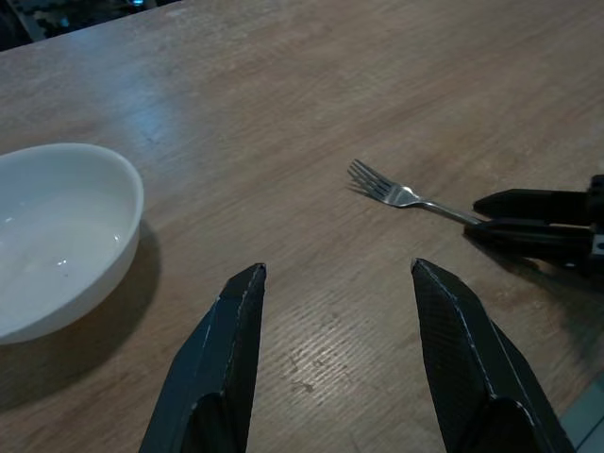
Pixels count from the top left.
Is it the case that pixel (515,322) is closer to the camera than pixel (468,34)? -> yep
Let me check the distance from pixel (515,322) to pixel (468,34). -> 0.361 m
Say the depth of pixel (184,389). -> 0.066 m
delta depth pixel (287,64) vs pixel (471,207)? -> 0.135 m
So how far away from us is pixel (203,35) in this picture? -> 0.486 m
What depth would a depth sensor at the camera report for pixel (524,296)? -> 0.247 m
